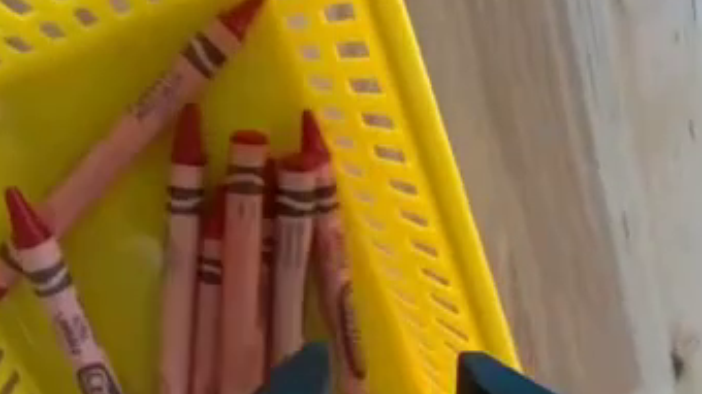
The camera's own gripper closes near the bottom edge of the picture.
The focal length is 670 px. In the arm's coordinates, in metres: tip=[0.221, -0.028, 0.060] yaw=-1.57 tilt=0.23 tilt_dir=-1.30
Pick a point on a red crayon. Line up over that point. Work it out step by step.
Red crayon: at (329, 236)
Going straight down, the gripper lands at: (335, 261)
Gap right in the image ≈ -0.002 m
Gap up in the image ≈ 0.007 m
Image right, in the arm's axes = (cos(yaw), sin(yaw)) = (cos(-1.57), sin(-1.57)) = (0.001, -1.000)
Image up, in the arm's axes = (-sin(yaw), cos(yaw)) = (1.000, 0.001)
Move = gap right × image right + gap up × image up = -0.002 × (0.001, -1.000) + 0.007 × (1.000, 0.001) = (0.007, 0.002) m
Goal = tip + move = (0.221, -0.028) + (0.007, 0.002) = (0.228, -0.026) m
Distance to move = √(0.007² + 0.002²) = 0.007 m
Lined up already (within 0.02 m)? 0.007 < 0.02, so yes
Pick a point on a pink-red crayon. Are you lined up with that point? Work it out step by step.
Pink-red crayon: at (219, 40)
Going straight down, the gripper lands at: (335, 261)
Gap right in the image ≈ -0.026 m
Gap up in the image ≈ 0.053 m
Image right, in the arm's axes = (cos(yaw), sin(yaw)) = (cos(-1.57), sin(-1.57)) = (0.001, -1.000)
Image up, in the arm's axes = (-sin(yaw), cos(yaw)) = (1.000, 0.001)
Move = gap right × image right + gap up × image up = -0.026 × (0.001, -1.000) + 0.053 × (1.000, 0.001) = (0.053, 0.026) m
Goal = tip + move = (0.221, -0.028) + (0.053, 0.026) = (0.274, -0.002) m
Distance to move = √(0.053² + 0.026²) = 0.059 m
Lined up (within 0.02 m)? 0.059 ≥ 0.02, so no
